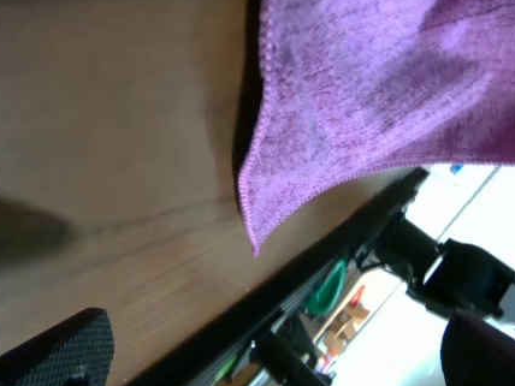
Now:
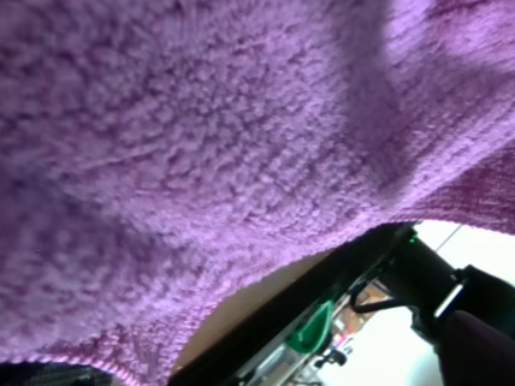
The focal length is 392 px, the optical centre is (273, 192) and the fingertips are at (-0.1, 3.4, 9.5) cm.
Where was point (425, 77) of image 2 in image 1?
[424, 61]
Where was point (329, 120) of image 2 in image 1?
[379, 75]
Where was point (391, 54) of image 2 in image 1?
[406, 45]
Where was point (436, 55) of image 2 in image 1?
[432, 49]
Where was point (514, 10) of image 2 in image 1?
[475, 23]
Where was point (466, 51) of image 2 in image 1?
[449, 47]
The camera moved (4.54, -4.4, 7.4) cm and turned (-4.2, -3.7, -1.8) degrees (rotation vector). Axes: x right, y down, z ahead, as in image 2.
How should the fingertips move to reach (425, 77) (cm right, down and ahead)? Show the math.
In image 1: (424, 61)
Lens distortion: small
With the camera's turn undone = (424, 61) rotated by (4.2, 3.7, 1.8) degrees = (463, 29)
Shift in y = 29 - 77 = -48 px
Pixels from centre = 29 - 192 = -163 px
Depth = (focal length × move down - pixels from centre × move ahead) / shift = (392 × (-4.4) - (-163) × 7.4) / (-48) = (-1724.8 - (-1206.2)) / (-48) = -518.6 / (-48) = 10.8 cm
Right of the camera = (x - centre x) × depth / focal length = (425 - 273) × 10.8 / 392 = 4.2 cm
Down from the camera = (y - centre y) × depth / focal length = (77 - 192) × 10.8 / 392 = -3.2 cm
Offset = (right, down, depth) - fingertips = (4.2, -3.2, 10.8) - (-0.1, 3.4, 9.5) = (4.3, -6.6, 1.3) cm
Between the fingers? no
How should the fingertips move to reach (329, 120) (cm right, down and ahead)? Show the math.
In image 1: (379, 75)
Lens distortion: small
With the camera's turn undone = (379, 75) rotated by (4.2, 3.7, 1.8) degrees = (414, 44)
Shift in x = 414 - 329 = 85 px
Pixels from centre = 414 - 273 = 141 px
Depth = (focal length × move right - pixels from centre × move ahead) / shift = (392 × 4.54 - 141 × 7.4) / 85 = (1779.68 - 1043.4) / 85 = 736.28 / 85 = 8.7 cm
Right of the camera = (x - centre x) × depth / focal length = (329 - 273) × 8.7 / 392 = 1.2 cm
Down from the camera = (y - centre y) × depth / focal length = (120 - 192) × 8.7 / 392 = -1.6 cm
Offset = (right, down, depth) - fingertips = (1.2, -1.6, 8.7) - (-0.1, 3.4, 9.5) = (1.3, -5.0, -0.8) cm
Between the fingers? no
